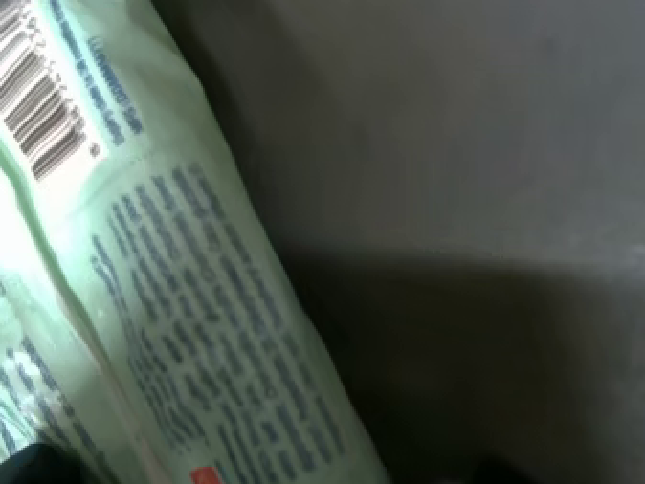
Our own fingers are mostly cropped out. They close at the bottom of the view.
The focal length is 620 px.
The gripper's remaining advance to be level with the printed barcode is 1.7 centimetres.
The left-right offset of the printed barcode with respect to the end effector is 3.5 centimetres to the left.
